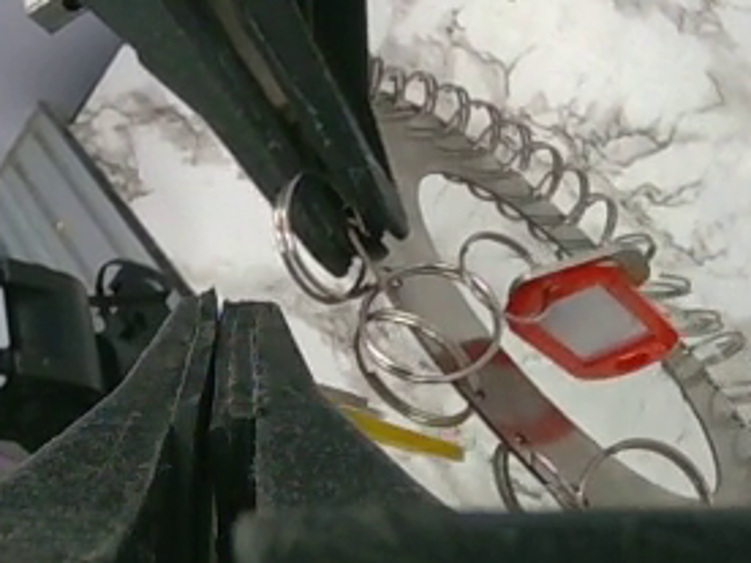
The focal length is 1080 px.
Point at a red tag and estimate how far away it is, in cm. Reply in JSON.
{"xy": [575, 316], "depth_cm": 18.9}
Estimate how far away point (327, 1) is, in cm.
21.2
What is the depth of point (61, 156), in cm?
77.8
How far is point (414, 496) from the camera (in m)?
0.08
